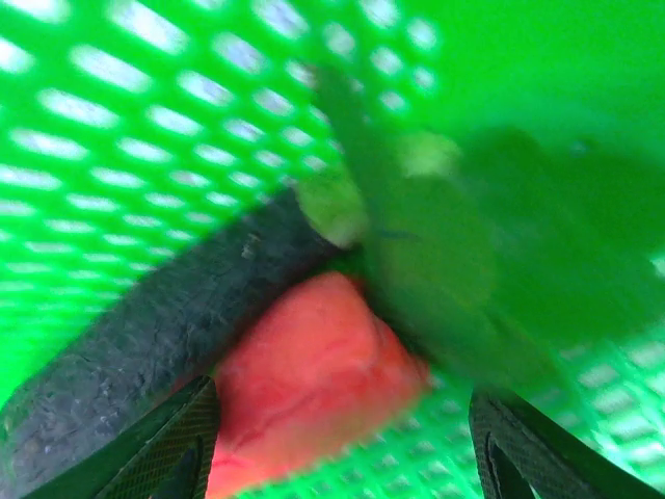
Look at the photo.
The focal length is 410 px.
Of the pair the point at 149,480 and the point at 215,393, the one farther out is the point at 215,393.
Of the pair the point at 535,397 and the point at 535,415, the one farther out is the point at 535,397.
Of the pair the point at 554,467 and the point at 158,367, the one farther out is the point at 158,367.
